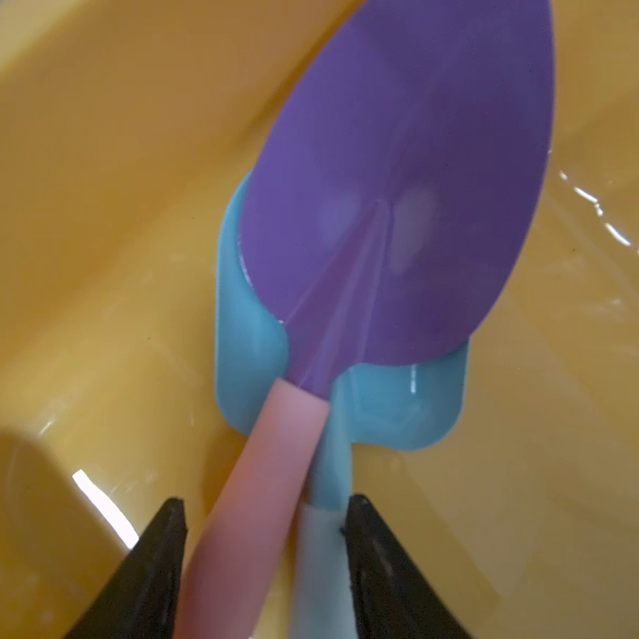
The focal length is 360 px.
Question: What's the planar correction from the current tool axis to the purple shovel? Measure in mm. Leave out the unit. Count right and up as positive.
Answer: (+31, +72)

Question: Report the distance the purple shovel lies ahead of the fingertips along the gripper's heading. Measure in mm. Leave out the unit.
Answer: 39

